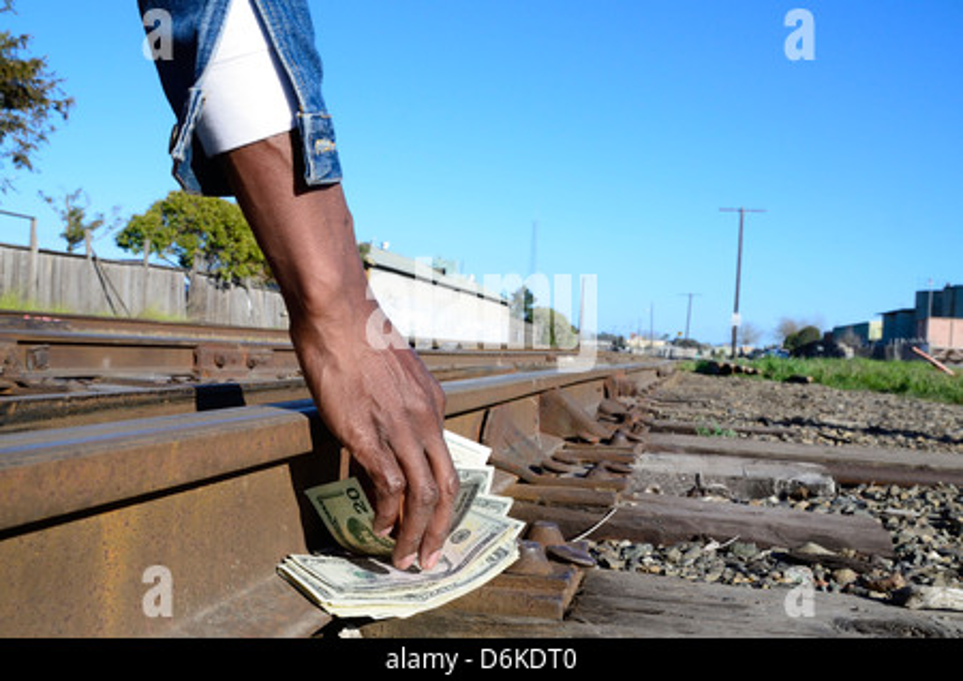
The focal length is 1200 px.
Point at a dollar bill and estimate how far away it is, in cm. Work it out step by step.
Position in the image: (371, 553)
Endpoints: (292, 583), (521, 521)
Apparent span = √((521 - 292)² + (583 - 521)²) = 237 px
Actual span ≈ 15.0 cm
Distance from the camera = focal length × actual span / apparent span = 1200 × 15.0 / 237 = 75.9 cm
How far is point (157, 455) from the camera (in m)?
0.71
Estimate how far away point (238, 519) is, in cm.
74.3
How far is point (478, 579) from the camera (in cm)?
75.5
